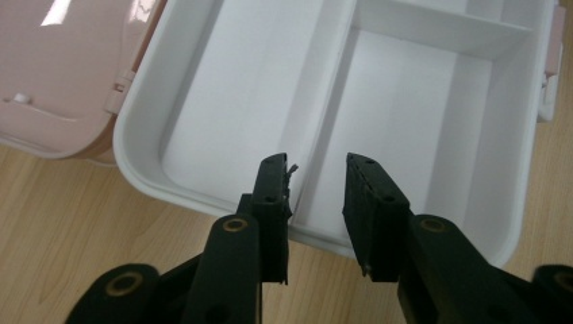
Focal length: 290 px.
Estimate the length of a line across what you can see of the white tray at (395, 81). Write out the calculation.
Physical size: about 16.7 cm
Edges: (125, 105), (532, 133)
Size in pixels = sqrt((532 - 125)^2 + (133 - 105)^2) = 408 px
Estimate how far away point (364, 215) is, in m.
0.084
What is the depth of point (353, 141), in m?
0.143
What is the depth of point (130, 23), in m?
0.170
